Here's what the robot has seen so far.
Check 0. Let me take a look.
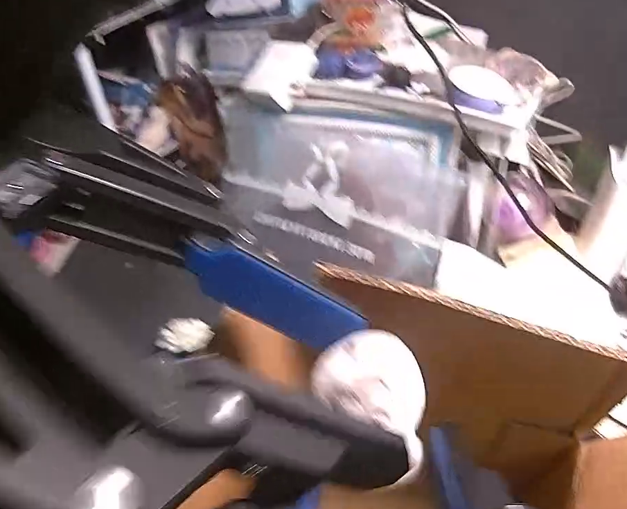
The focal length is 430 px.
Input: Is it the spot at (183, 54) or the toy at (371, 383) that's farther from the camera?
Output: the spot at (183, 54)
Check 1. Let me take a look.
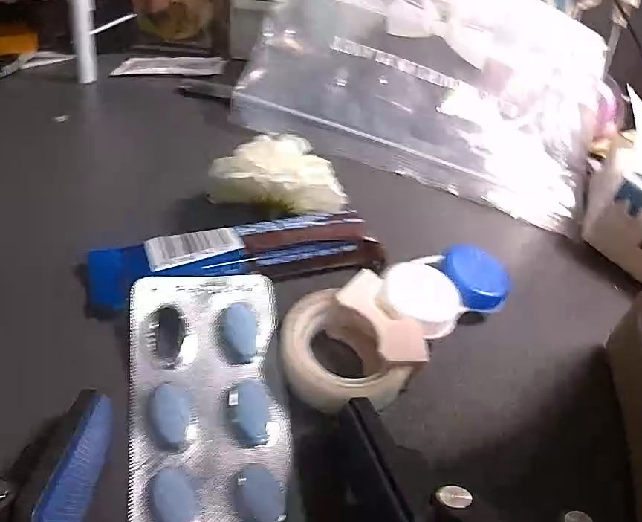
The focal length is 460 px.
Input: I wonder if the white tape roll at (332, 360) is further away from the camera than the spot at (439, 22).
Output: no
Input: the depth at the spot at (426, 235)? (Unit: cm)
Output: 21.3 cm
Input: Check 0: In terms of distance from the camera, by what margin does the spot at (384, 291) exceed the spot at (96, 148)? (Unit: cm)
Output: 4.5 cm
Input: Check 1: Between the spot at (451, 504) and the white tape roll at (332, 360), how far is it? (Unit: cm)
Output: 7.5 cm
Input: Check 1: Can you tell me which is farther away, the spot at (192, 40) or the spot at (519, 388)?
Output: the spot at (192, 40)
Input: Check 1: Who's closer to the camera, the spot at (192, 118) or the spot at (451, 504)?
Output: the spot at (451, 504)
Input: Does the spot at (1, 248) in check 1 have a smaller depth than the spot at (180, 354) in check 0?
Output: yes
